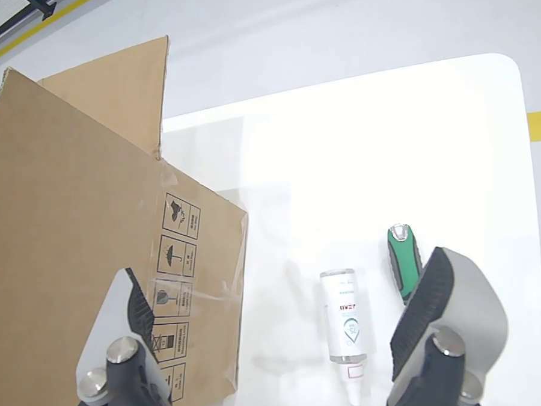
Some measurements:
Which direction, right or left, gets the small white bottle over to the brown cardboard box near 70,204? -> Left
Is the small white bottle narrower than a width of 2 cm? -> No
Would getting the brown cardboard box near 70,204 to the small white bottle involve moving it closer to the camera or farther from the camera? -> Farther
